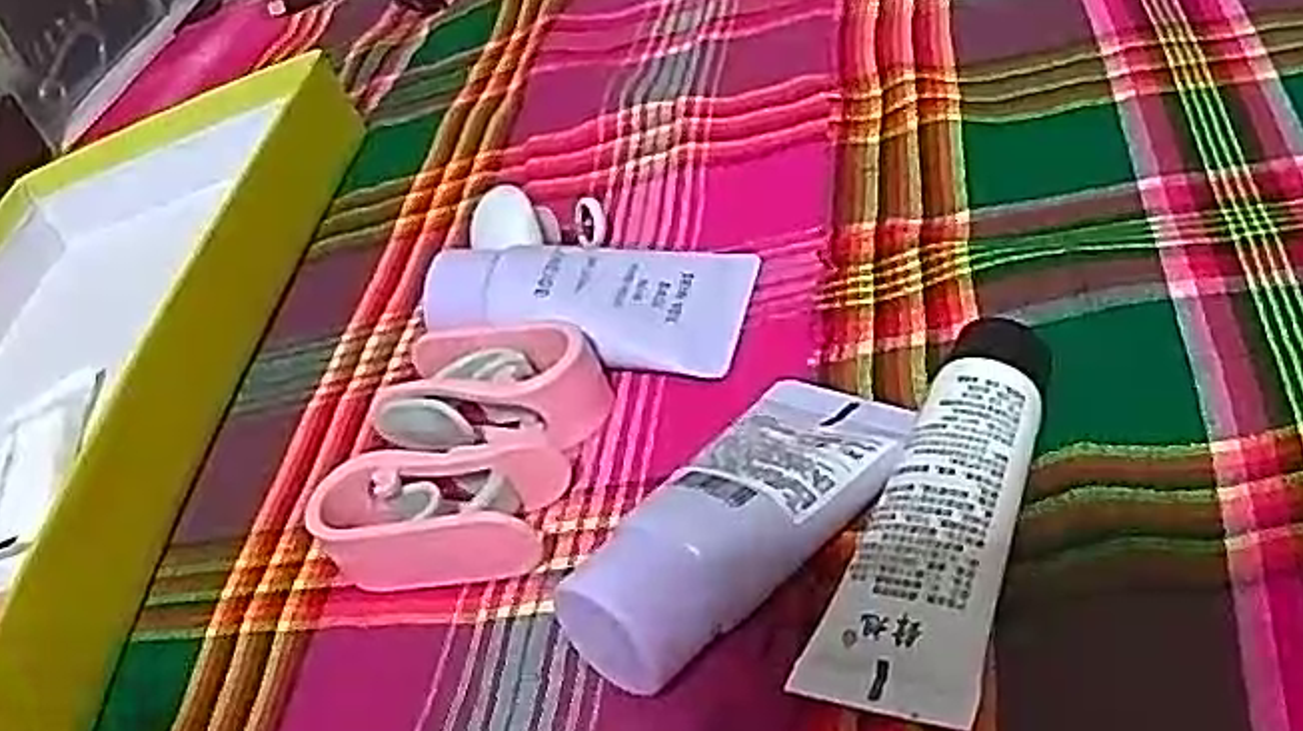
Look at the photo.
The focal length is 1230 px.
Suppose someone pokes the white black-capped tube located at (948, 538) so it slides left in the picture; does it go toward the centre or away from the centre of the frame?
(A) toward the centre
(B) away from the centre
(A) toward the centre
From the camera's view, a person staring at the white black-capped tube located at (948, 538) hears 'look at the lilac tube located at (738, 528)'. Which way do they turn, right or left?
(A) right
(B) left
(B) left
